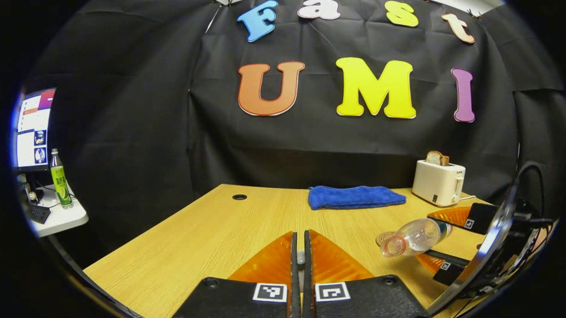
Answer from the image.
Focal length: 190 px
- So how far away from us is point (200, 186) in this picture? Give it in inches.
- 36.0 in
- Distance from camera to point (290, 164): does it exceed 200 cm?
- No
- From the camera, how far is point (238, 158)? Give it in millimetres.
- 850 mm
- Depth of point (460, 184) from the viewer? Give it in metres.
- 0.429 m
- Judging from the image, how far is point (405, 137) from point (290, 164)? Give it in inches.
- 20.2 in
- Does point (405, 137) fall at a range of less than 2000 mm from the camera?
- Yes
